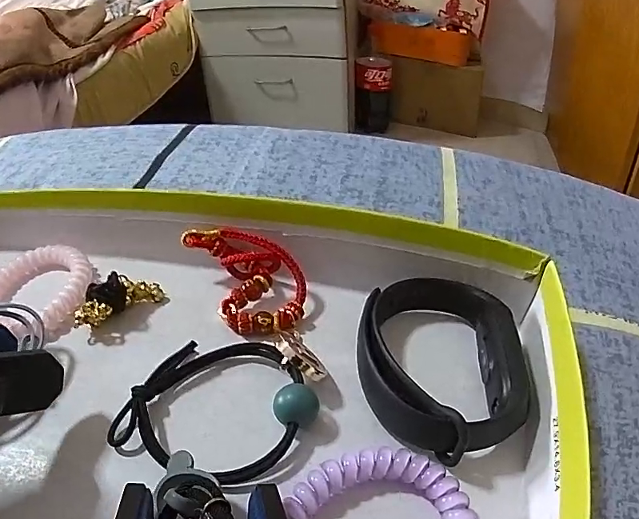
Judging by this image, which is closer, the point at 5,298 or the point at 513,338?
the point at 513,338

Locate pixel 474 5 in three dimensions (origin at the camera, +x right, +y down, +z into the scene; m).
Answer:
(0.491, -0.761, 1.267)

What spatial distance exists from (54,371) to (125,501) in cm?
5.4

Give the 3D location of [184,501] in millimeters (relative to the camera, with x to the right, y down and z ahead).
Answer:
(-31, 57, 104)

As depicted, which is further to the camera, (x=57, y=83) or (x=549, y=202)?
(x=57, y=83)

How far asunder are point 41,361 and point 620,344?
0.211 m

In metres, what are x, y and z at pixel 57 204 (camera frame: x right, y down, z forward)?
(-0.112, -0.029, 0.194)

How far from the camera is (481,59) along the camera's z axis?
1388 mm

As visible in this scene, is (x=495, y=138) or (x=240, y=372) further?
(x=495, y=138)

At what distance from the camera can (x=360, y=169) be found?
0.253m

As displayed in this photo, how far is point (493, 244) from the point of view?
0.542 feet

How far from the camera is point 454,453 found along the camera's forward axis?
125 millimetres

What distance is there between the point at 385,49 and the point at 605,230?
1285 millimetres

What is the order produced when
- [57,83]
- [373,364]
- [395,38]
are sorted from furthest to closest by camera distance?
[395,38]
[57,83]
[373,364]

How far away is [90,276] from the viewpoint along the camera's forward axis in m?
0.185

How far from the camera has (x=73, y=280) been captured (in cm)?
17.9

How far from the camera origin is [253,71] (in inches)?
49.17

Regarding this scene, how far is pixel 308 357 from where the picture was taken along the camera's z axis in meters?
0.151

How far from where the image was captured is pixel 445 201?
23.5 cm

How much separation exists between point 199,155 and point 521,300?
0.185 meters

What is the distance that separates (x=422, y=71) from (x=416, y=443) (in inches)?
56.10

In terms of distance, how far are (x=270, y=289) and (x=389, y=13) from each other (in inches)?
54.65

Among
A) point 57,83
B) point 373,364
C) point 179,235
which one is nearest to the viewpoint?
point 373,364
